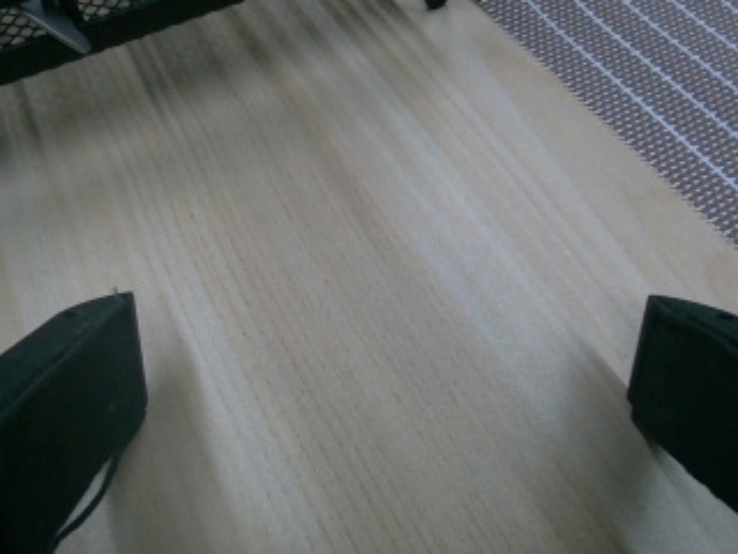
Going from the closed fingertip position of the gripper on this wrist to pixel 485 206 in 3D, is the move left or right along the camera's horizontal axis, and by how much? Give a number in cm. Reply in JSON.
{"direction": "right", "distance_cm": 2.4}

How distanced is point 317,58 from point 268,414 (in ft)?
0.317

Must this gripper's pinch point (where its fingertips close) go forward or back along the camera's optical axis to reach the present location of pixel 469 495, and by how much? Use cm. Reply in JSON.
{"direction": "back", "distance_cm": 2.3}

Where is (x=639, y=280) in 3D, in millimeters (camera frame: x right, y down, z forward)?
(58, 1, 110)

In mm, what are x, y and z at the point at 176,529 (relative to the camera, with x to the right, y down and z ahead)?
(-34, 44, 85)

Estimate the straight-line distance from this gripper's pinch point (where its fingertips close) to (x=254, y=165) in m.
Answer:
0.046

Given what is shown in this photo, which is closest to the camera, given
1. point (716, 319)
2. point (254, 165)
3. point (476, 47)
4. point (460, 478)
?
point (716, 319)

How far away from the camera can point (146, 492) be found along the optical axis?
3.45 inches

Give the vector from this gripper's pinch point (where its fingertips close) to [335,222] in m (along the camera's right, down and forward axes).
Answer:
(-0.010, -0.019, 0.001)

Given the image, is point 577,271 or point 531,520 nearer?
point 531,520

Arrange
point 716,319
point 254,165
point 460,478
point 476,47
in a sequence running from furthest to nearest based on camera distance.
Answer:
point 476,47 > point 254,165 > point 460,478 > point 716,319

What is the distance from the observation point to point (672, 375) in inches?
2.89

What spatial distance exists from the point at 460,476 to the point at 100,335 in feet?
0.213

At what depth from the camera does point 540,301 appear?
0.107m

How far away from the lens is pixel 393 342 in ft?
0.335

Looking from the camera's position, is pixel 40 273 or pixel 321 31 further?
pixel 321 31

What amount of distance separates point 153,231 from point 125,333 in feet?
0.135

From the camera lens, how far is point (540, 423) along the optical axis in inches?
3.78

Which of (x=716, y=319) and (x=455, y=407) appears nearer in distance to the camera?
(x=716, y=319)

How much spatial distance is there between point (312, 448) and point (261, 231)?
4.9 centimetres

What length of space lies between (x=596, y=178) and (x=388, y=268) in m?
0.056

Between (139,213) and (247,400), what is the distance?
0.052m

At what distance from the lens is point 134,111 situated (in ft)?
0.418

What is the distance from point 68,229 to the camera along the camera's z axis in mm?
111

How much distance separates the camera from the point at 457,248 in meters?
0.112

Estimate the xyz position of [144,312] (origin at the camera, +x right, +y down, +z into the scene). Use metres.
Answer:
(-0.047, 0.008, 0.103)

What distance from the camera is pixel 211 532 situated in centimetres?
8.5
